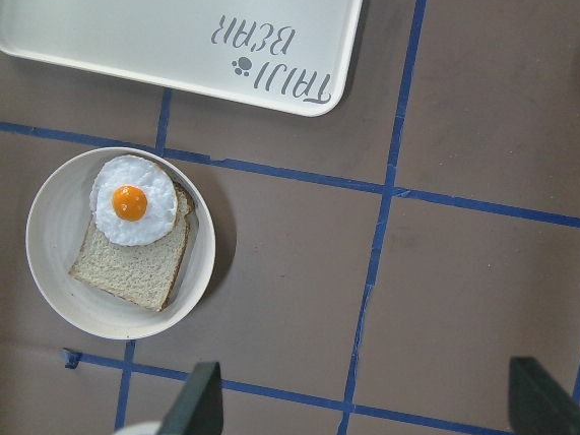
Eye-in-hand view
Question: What's the actual width across the egg in meters?
Answer: about 0.091 m

Question: Tell me how far into the scene the egg sits, measured from the camera. In meters, please.
Answer: about 0.466 m

